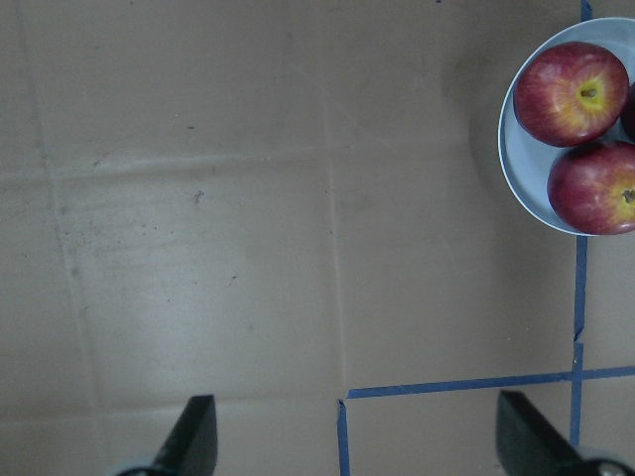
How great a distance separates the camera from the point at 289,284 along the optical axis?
43.4 cm

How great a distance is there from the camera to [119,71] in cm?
39.6

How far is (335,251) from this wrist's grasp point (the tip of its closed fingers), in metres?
0.272

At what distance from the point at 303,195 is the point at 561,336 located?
28.6 centimetres

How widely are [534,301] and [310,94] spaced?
28.6 centimetres

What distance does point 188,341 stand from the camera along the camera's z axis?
44.3 cm

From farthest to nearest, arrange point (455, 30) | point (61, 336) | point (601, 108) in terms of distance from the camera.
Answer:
point (61, 336), point (455, 30), point (601, 108)

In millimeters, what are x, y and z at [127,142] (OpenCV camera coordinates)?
(-169, -86, 407)

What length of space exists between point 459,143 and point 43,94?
36.8 cm

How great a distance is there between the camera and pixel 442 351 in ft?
1.473

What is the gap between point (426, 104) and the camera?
15.91 inches

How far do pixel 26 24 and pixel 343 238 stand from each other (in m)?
0.329

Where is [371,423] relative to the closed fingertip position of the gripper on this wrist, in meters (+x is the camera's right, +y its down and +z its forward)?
(0.041, 0.128, 0.302)

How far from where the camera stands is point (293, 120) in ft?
1.331

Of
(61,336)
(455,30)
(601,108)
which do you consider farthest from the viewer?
(61,336)

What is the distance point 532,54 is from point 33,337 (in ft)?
1.724

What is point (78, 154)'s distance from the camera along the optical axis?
1.341ft

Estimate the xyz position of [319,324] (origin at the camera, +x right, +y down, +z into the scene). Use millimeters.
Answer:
(1, 82, 442)

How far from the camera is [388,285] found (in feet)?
1.428

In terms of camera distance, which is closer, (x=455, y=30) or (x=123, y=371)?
(x=455, y=30)

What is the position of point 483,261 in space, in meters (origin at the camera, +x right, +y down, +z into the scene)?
(0.155, 0.020, 0.432)

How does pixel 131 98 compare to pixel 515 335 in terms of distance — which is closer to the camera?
pixel 131 98

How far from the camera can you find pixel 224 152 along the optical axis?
0.410m

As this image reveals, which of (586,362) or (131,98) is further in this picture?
(586,362)

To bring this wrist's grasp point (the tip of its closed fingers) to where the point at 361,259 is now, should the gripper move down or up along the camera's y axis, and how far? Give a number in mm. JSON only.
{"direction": "up", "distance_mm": 39}

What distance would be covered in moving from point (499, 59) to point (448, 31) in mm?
50

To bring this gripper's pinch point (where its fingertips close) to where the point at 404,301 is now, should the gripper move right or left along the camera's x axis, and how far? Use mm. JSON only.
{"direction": "right", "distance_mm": 69}
